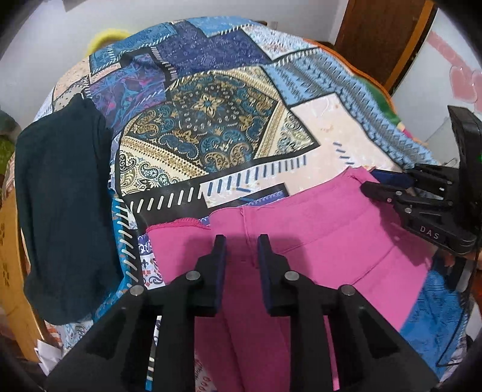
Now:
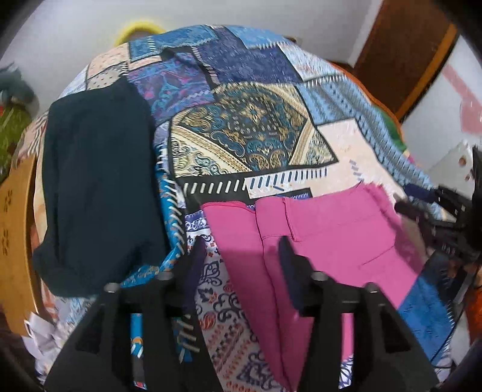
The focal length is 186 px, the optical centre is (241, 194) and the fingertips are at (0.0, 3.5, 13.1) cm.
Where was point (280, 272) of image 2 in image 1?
[237, 311]
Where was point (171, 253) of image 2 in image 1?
[122, 283]
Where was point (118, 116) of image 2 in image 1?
[73, 136]
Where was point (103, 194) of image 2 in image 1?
[66, 222]
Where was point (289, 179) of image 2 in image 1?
[256, 177]
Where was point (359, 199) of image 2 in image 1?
[346, 191]
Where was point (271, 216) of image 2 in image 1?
[227, 232]
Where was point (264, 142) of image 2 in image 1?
[222, 137]
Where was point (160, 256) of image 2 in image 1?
[115, 284]
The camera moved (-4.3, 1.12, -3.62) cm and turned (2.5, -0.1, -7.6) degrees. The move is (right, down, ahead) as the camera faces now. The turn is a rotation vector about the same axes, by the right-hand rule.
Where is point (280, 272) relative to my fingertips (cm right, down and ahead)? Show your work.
In image 1: (237, 311)
Lens distortion: too large to triangulate
Estimated depth ≈ 13.2 cm
Right of the camera ≈ 3.0 cm
Down from the camera ≈ 6.0 cm
From the fingertips = (right, down, depth) - fingertips = (3.0, 6.0, 13.2) - (0.0, 3.5, 13.1) = (3.0, 2.5, 0.1) cm
If I closed now, would that point be between the fingertips? no
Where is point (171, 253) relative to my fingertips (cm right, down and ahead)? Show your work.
In image 1: (122, 283)
Lens distortion: too large to triangulate
Estimated depth ≈ 14.5 cm
Right of the camera ≈ -6.0 cm
Down from the camera ≈ 5.1 cm
From the fingertips = (right, down, depth) - fingertips = (-6.0, 5.1, 14.5) - (0.0, 3.5, 13.1) = (-6.0, 1.6, 1.4) cm
If I closed now, would that point be between the fingertips? no
